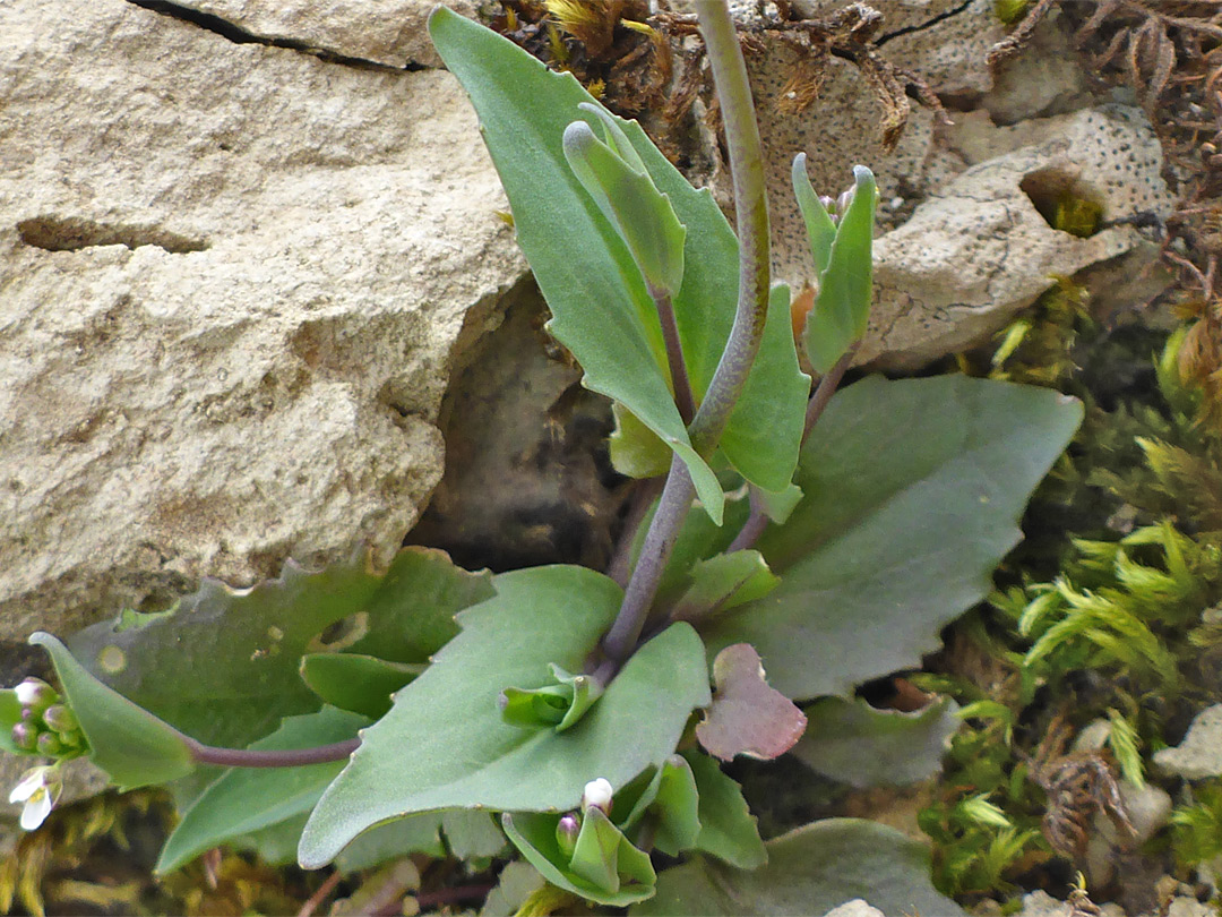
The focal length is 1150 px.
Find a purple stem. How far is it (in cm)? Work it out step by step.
Position in the image: (269, 754)
Edge pixels: (191, 755), (355, 748)
Span in pixels = √((355 − 191)² + (755 − 748)²) = 164 px
Real span ≈ 1.2 cm
Depth = focal length × real span ÷ span in pixels = 1150 × 1.2 ÷ 164 = 8.4 cm
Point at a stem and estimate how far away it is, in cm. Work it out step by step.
Position in the image: (652, 563)
Edge pixels: (614, 660), (686, 464)
Span in pixels = √((686 − 614)² + (660 − 464)²) = 209 px
Real span ≈ 1.6 cm
Depth = focal length × real span ÷ span in pixels = 1150 × 1.6 ÷ 209 = 8.8 cm
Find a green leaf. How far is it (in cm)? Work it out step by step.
Position in the image: (612, 274)
Edge pixels: (440, 10), (781, 487)
Span in pixels = √((781 − 440)² + (487 − 10)²) = 586 px
Real span ≈ 4.1 cm
Depth = focal length × real span ÷ span in pixels = 1150 × 4.1 ÷ 586 = 8.0 cm
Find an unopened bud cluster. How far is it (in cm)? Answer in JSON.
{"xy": [45, 722], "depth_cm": 8.2}
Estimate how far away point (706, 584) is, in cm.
8.9
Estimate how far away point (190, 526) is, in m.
0.091
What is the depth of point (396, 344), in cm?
9.3
